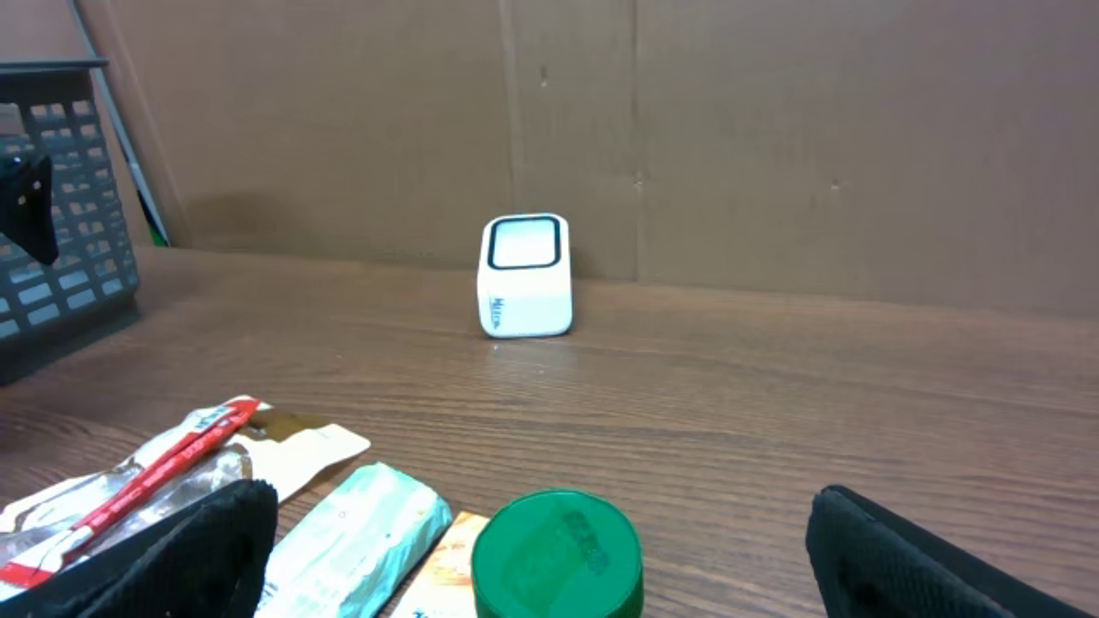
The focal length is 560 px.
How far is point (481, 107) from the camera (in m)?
0.636
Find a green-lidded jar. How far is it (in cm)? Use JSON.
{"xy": [558, 543], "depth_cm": 21.6}
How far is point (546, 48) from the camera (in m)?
0.580
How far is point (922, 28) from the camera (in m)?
0.457
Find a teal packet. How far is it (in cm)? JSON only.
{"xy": [349, 551], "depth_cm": 29.1}
